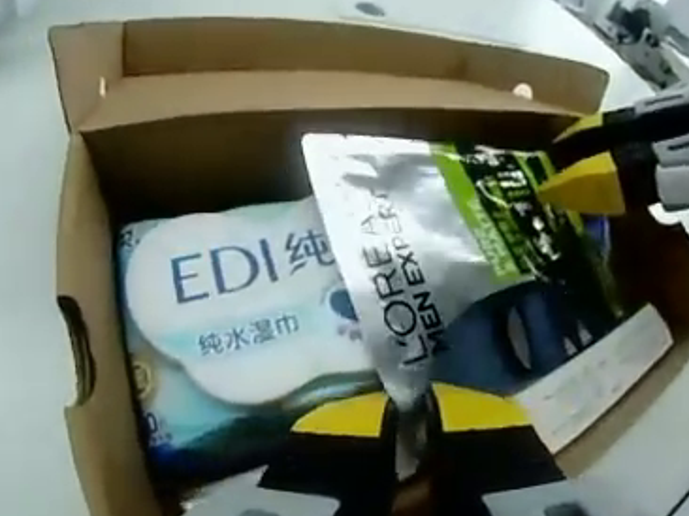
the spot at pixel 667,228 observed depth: 18 centimeters
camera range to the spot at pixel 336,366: 12 centimeters
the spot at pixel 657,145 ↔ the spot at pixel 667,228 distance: 7 centimeters
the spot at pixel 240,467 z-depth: 11 centimeters
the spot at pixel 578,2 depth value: 249 centimeters
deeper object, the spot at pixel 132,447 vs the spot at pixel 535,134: the spot at pixel 535,134
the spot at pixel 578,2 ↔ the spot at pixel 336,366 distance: 380 centimeters
